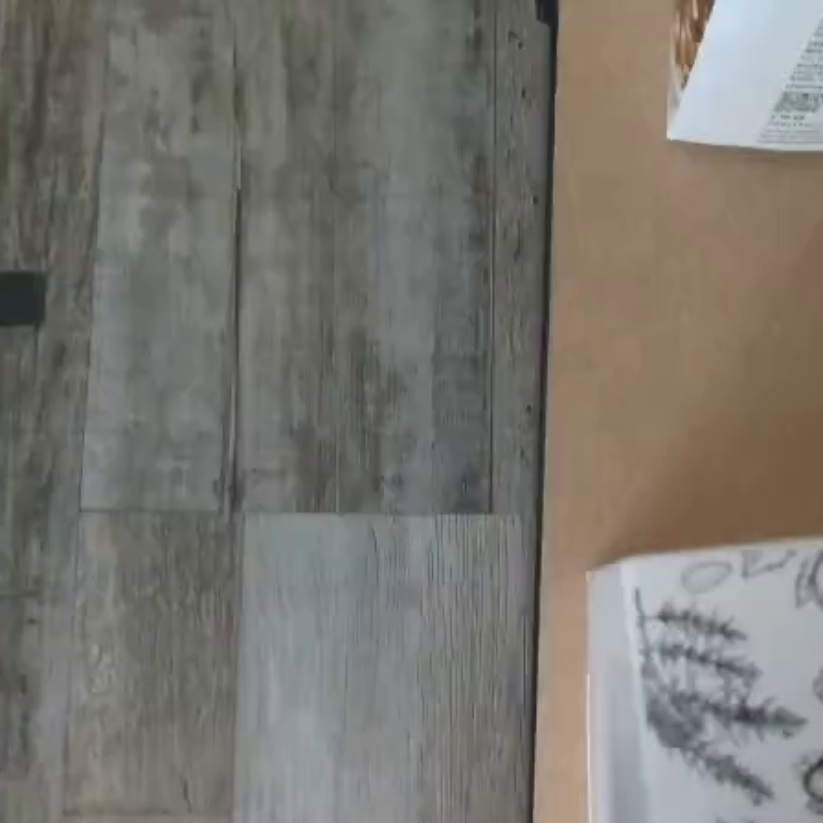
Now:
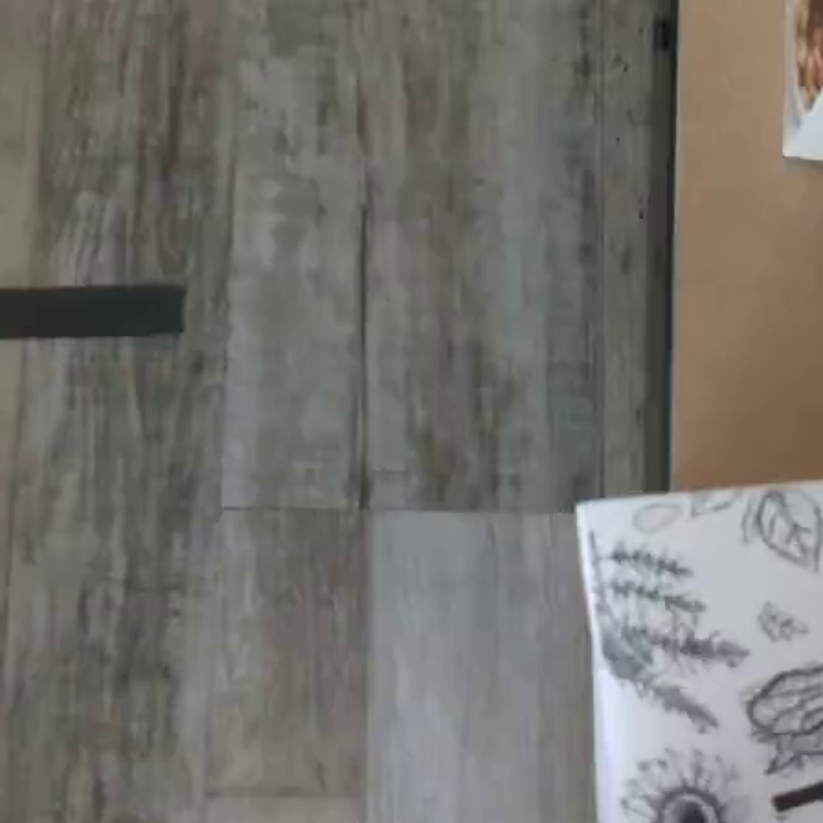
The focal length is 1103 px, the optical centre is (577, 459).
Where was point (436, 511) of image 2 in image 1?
[314, 513]
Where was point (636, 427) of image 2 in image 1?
[528, 424]
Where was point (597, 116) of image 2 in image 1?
[490, 95]
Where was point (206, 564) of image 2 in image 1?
[65, 570]
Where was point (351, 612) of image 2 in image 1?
[221, 621]
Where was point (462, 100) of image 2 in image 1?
[345, 76]
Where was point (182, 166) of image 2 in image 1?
[45, 145]
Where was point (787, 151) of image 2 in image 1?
[670, 133]
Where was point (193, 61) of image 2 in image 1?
[59, 35]
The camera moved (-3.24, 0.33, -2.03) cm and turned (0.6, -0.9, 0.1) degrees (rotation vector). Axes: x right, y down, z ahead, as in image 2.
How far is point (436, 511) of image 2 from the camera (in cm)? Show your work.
Same point in image 1: (314, 513)
Lens distortion: small
With the camera's turn undone = (314, 513) rotated by (-0.6, 0.9, -0.1) degrees = (332, 525)
Disparity in x = 332 - 436 = -104 px
Pixels from centre = 332 - 577 = -245 px
Depth = (focal length * move right - pixels from centre * move ahead) / disparity = (1103 * (-3.24) - (-245) * (-2.03)) / (-104) = (-3573.72 - 497.35) / (-104) = -4071.07 / (-104) = 39.1 cm
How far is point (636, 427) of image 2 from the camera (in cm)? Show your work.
Same point in image 1: (528, 424)
Lens distortion: small
With the camera's turn undone = (528, 424) rotated by (-0.6, 0.9, -0.1) degrees = (545, 436)
Disparity in x = 545 - 636 = -91 px
Pixels from centre = 545 - 577 = -32 px
Depth = (focal length * move right - pixels from centre * move ahead) / disparity = (1103 * (-3.24) - (-32) * (-2.03)) / (-91) = (-3573.72 - 64.96) / (-91) = -3638.68 / (-91) = 40.0 cm
